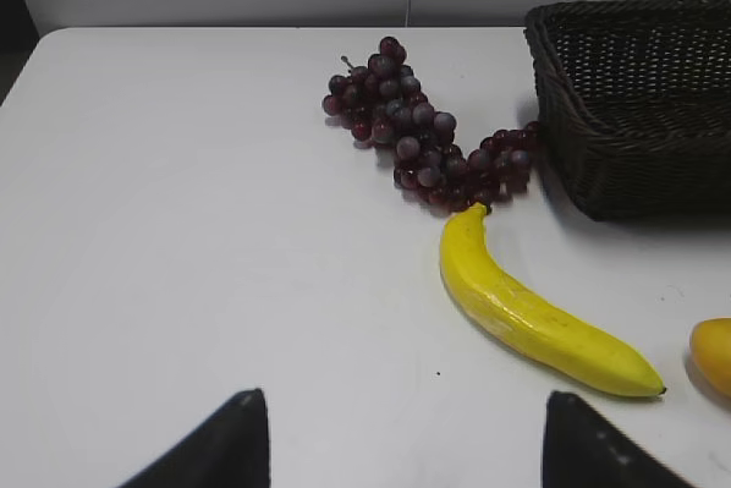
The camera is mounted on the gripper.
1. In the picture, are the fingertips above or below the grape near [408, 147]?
below
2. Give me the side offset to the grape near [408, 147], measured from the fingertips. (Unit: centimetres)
right by 0.7
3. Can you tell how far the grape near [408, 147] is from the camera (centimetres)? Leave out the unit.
46.6
